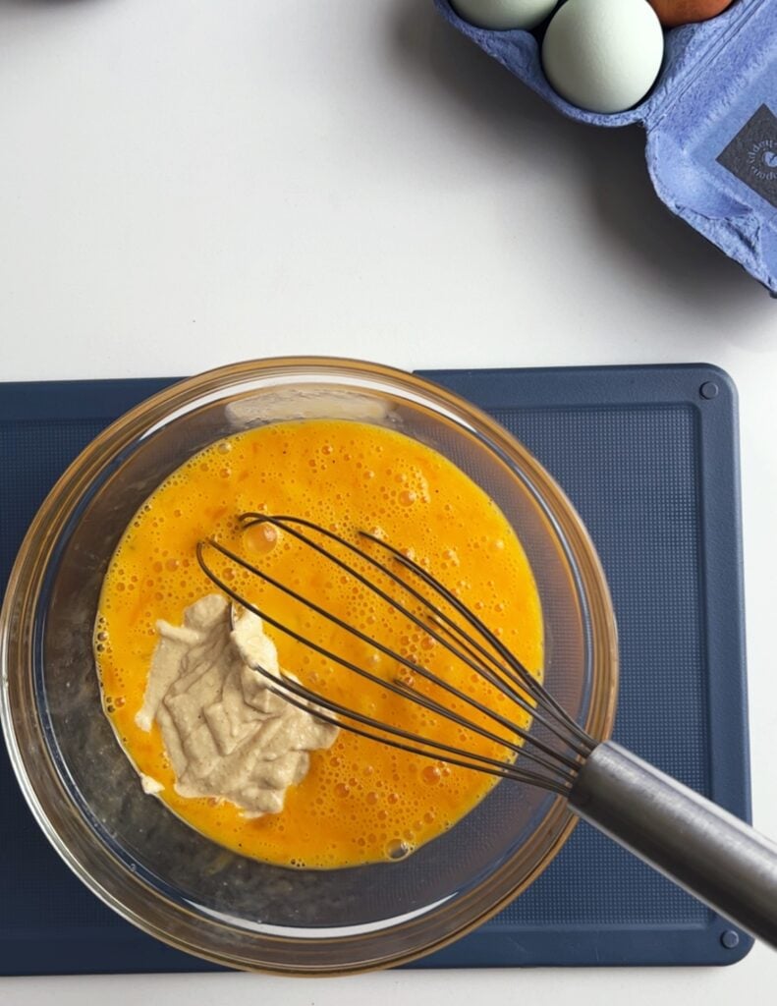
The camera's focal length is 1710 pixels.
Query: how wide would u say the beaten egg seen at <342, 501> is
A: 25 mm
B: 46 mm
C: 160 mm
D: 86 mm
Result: C: 160 mm
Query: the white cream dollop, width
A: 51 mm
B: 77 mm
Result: B: 77 mm
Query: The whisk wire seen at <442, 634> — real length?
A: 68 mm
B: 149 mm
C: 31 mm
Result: B: 149 mm
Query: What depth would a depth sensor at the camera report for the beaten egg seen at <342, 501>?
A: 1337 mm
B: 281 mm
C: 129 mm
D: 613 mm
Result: D: 613 mm
